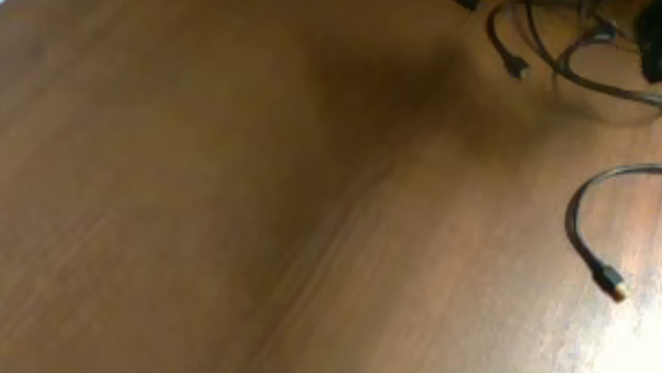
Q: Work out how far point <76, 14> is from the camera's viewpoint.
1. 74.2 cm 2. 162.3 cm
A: 1
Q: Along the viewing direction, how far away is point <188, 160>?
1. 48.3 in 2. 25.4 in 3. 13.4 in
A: 2
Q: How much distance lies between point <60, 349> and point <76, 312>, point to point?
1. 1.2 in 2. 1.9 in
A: 1
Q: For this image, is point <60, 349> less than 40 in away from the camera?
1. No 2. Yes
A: 2
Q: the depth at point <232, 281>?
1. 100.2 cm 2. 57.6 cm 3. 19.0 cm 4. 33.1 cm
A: 2
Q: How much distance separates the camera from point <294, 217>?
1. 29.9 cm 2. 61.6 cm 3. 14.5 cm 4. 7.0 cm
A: 2
